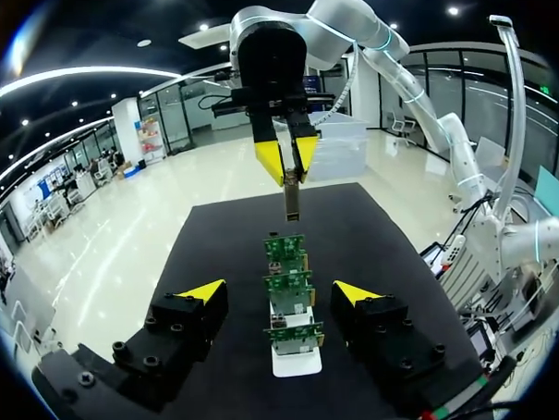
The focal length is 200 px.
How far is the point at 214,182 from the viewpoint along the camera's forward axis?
9.971ft

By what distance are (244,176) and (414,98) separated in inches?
111.00

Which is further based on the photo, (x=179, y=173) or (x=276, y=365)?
(x=179, y=173)

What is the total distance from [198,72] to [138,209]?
169.31 inches

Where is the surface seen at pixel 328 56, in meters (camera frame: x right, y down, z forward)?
(0.083, -0.266, 0.253)

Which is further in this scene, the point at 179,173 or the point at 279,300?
the point at 179,173

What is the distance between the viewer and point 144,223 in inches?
89.75

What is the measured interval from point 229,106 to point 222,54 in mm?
5311

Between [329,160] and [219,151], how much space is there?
3.271m

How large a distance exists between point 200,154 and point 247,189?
292.8 centimetres

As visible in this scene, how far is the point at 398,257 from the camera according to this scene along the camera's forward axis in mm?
408

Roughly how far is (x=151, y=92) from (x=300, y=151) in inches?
272.22

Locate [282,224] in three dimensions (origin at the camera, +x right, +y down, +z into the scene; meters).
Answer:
(0.008, 0.043, 0.592)

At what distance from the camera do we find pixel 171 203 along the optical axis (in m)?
2.636

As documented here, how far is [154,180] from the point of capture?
3.696 meters

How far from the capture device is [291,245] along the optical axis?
31.4 centimetres

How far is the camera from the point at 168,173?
3938 millimetres

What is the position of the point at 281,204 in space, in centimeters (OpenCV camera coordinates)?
(0.6, -1.8, 68.8)

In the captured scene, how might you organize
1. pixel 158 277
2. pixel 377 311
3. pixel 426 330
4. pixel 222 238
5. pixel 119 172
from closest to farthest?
1. pixel 377 311
2. pixel 426 330
3. pixel 222 238
4. pixel 158 277
5. pixel 119 172

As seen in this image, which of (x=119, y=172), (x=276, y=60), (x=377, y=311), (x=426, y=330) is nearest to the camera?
(x=377, y=311)

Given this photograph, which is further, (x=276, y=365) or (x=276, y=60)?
(x=276, y=365)

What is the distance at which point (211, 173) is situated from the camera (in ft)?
11.197

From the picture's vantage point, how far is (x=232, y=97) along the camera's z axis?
0.181 metres
